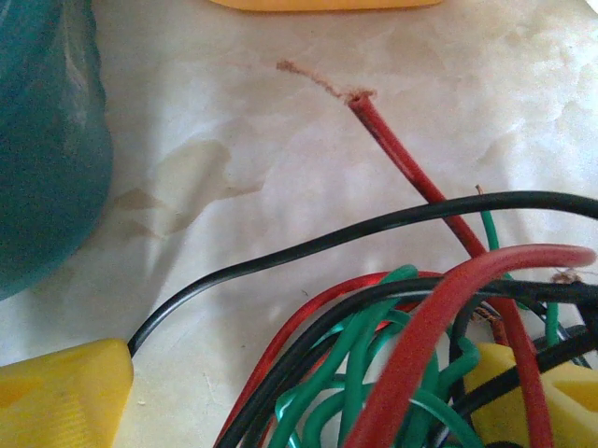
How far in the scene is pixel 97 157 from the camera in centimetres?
9.5

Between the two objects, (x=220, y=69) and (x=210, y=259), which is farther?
(x=220, y=69)

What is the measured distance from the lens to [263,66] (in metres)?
0.140

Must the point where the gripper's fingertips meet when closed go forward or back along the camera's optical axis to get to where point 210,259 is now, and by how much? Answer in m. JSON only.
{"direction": "forward", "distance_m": 0.018}

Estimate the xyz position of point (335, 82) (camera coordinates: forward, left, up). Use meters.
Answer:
(0.141, -0.017, 0.055)

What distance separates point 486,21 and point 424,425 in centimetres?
16.7

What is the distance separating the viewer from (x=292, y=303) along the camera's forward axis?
0.357 feet

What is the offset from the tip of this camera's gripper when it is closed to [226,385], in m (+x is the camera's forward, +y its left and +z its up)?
(0.005, 0.019, -0.009)

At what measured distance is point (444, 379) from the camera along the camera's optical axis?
8.4 centimetres

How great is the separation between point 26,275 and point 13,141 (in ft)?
0.144

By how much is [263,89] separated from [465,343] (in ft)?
0.350

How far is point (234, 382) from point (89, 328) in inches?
1.69

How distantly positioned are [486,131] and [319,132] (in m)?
0.065

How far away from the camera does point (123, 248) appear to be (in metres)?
0.110

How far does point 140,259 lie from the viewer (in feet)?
0.358

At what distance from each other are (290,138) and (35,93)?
81mm

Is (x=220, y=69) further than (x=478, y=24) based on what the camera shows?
No

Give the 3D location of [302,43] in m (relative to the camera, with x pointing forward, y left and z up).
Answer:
(0.146, -0.004, 0.074)

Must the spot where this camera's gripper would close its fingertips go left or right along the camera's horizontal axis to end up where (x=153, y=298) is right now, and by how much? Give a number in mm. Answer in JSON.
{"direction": "left", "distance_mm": 41}

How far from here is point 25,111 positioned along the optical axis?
2.36 inches

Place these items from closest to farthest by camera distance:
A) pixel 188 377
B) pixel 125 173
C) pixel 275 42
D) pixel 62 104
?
pixel 62 104, pixel 188 377, pixel 125 173, pixel 275 42

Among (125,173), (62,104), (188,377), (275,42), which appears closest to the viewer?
(62,104)

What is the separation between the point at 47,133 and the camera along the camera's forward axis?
2.70 inches

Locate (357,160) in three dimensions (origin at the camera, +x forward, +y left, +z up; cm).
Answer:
(12.9, -2.3, 2.3)

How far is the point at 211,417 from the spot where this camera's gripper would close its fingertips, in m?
0.027

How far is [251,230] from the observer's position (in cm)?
11.6

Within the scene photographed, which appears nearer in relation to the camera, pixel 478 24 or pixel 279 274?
pixel 279 274
